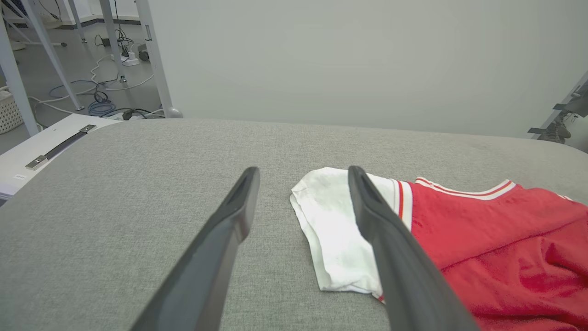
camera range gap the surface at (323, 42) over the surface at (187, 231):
31.3 centimeters
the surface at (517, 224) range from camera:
21.5 centimeters
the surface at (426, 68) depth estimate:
57.7 centimeters
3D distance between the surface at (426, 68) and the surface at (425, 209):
50.6 centimeters
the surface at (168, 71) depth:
57.0 centimeters
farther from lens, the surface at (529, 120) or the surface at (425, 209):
the surface at (529, 120)
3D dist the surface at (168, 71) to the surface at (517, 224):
71.4 centimeters
